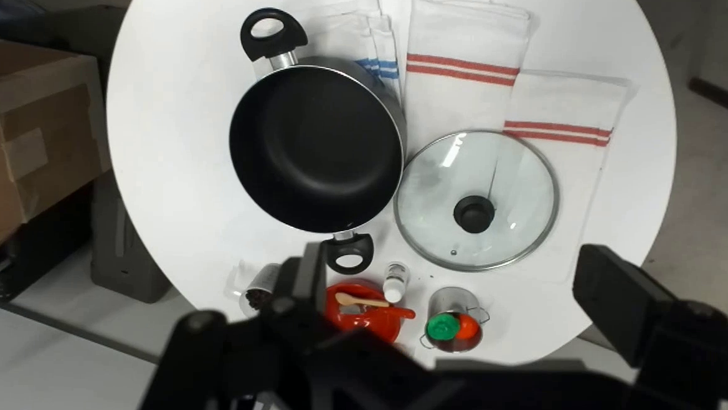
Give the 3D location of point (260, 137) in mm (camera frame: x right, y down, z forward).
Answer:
(-159, -104, 705)

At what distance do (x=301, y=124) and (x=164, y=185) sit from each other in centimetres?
30.7

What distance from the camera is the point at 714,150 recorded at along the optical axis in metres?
1.29

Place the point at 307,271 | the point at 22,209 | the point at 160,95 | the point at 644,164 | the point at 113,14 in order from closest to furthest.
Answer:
the point at 307,271 → the point at 644,164 → the point at 160,95 → the point at 22,209 → the point at 113,14

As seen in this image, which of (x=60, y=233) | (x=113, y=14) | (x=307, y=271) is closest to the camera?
(x=307, y=271)

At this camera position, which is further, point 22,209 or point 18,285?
point 18,285

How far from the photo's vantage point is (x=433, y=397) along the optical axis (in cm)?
7.8

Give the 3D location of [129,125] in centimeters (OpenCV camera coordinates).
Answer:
(-40.1, -13.6, 78.2)

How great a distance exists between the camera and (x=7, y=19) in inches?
49.53

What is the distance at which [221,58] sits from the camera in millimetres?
690

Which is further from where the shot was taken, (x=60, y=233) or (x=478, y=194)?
(x=60, y=233)

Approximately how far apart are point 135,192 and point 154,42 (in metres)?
0.29

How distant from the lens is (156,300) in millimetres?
1698

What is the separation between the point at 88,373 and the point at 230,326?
1597 millimetres

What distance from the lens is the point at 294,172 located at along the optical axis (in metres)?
0.75

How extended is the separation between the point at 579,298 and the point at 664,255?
160.2 centimetres

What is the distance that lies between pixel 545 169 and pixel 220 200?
549 mm

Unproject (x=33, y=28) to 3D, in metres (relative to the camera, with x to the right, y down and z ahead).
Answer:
(-0.937, -0.501, 1.299)

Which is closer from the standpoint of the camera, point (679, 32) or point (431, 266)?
point (431, 266)

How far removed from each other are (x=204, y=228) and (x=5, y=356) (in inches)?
40.12

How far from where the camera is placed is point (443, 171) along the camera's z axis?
2.314 ft

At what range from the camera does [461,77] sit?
0.63 metres

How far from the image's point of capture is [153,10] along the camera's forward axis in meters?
0.68
